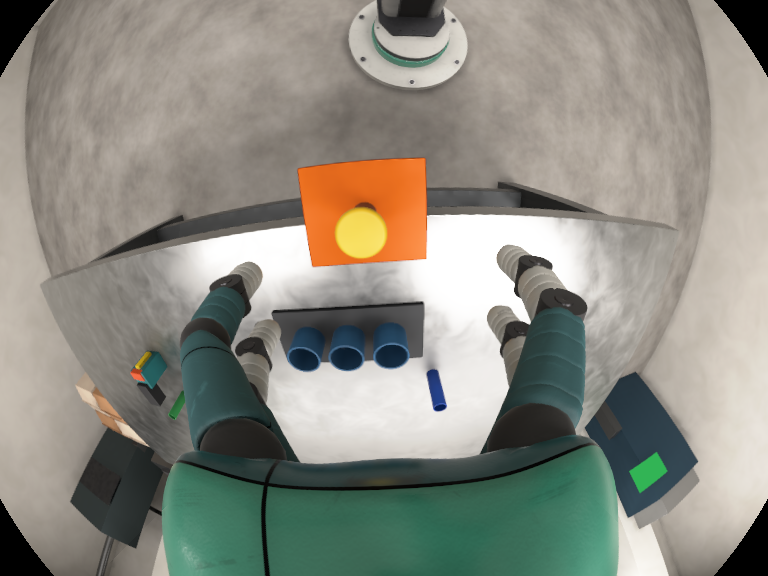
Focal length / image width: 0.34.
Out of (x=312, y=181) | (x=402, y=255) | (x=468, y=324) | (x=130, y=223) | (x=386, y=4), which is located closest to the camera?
(x=312, y=181)

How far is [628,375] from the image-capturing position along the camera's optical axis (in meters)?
1.869

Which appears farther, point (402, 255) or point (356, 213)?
point (402, 255)

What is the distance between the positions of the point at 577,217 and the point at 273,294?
0.463 meters

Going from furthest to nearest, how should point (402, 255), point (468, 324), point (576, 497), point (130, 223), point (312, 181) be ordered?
point (130, 223) → point (468, 324) → point (402, 255) → point (312, 181) → point (576, 497)

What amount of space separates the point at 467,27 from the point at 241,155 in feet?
3.774

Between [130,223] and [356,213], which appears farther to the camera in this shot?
[130,223]

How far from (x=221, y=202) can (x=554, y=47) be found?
70.46 inches

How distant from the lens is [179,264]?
0.323 metres

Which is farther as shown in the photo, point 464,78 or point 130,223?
point 130,223

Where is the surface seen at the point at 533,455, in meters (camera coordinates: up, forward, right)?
(-0.025, 0.030, 0.023)

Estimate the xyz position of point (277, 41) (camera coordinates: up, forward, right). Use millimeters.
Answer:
(1048, 705, -453)

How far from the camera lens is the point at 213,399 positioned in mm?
45

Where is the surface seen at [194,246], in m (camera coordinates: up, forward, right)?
(0.060, 0.312, -0.275)

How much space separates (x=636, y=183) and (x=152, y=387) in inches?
89.74

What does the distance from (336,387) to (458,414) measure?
10.52 inches

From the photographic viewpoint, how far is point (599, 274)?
1.159 feet

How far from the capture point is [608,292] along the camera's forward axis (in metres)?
0.372

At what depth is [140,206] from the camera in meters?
0.991

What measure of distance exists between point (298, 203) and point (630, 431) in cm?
296.2

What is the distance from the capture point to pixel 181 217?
1.039m

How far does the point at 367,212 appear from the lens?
204 mm

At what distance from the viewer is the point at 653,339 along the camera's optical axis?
65.52 inches
